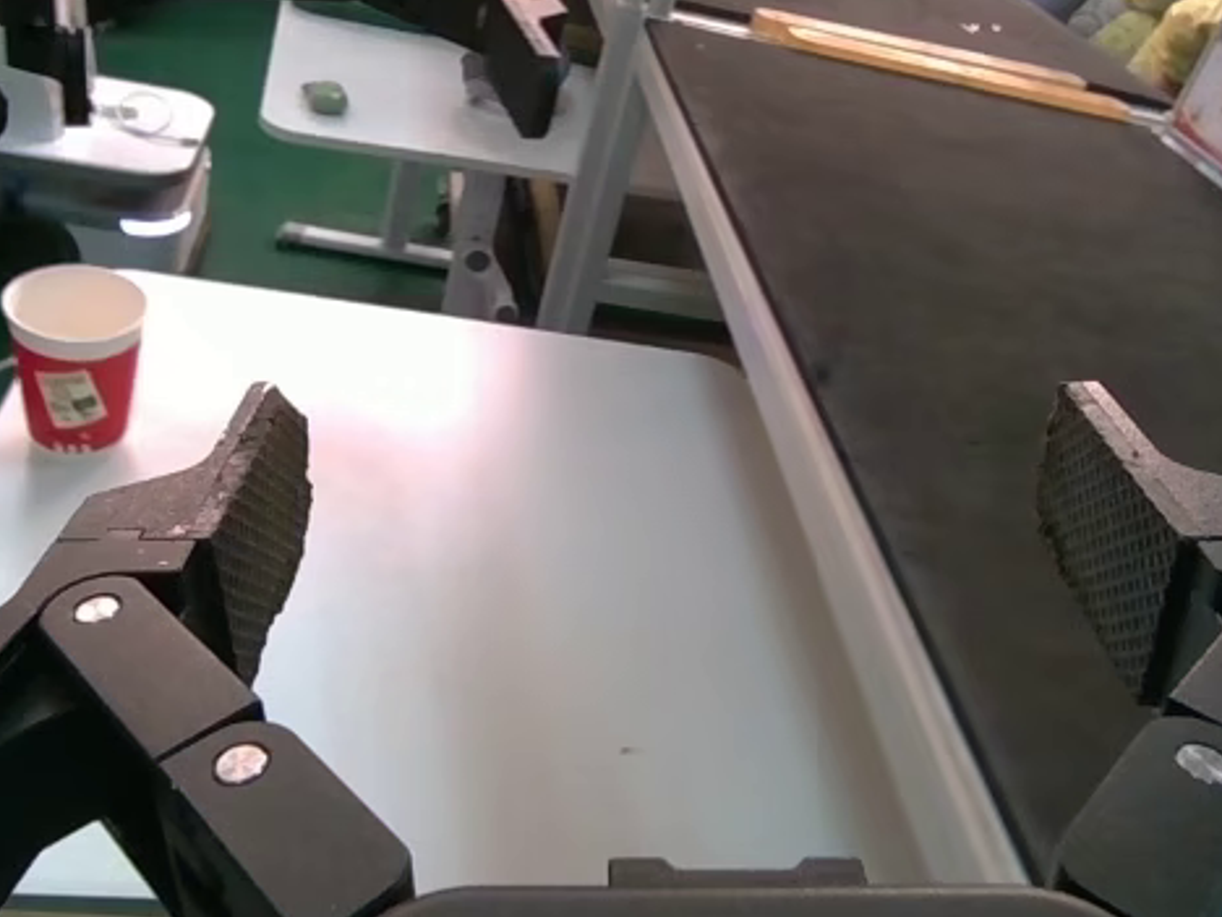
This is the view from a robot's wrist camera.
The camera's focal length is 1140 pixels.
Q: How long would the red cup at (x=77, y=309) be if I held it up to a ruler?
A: around 113 mm
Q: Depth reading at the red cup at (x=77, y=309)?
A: around 656 mm
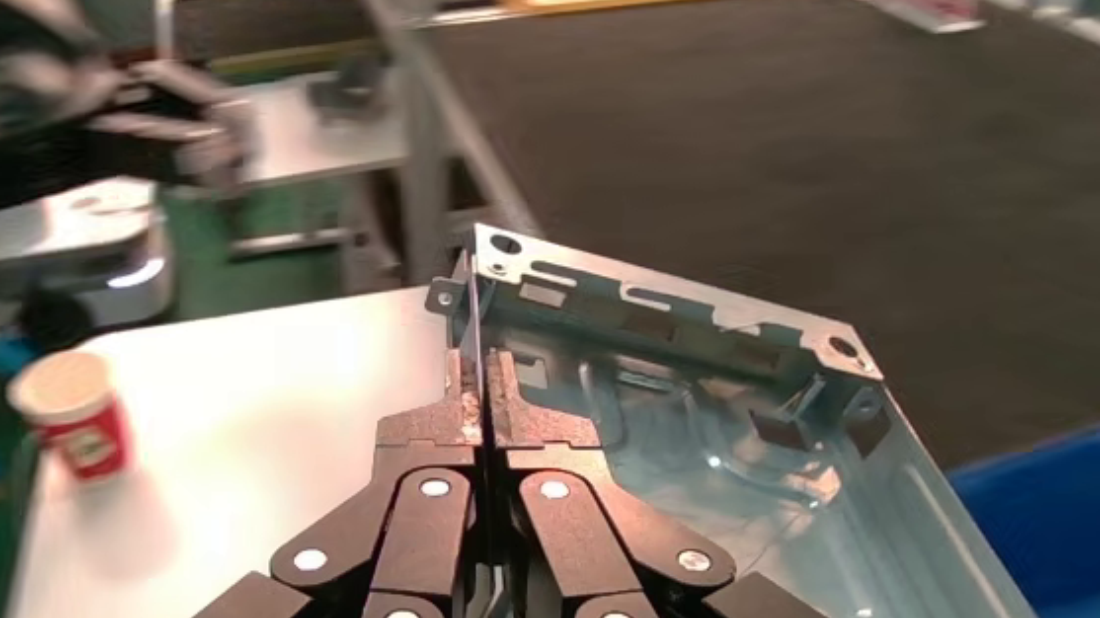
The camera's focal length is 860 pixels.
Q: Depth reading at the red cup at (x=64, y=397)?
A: around 681 mm
